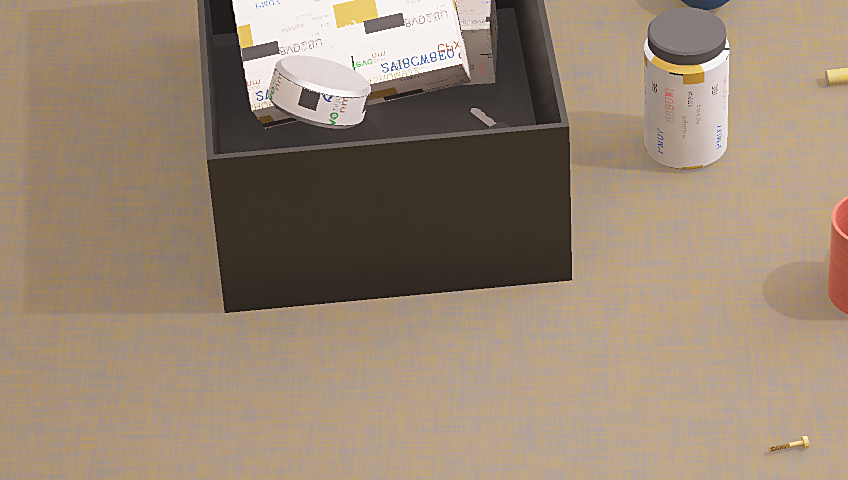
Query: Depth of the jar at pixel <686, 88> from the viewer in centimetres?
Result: 273 cm
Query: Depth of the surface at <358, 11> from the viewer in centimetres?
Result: 274 cm
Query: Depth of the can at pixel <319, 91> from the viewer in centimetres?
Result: 264 cm
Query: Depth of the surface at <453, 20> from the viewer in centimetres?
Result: 273 cm
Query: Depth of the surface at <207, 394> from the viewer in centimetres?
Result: 260 cm
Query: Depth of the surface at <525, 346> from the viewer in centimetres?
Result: 263 cm
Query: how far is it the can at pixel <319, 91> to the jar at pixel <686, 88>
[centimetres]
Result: 33 cm
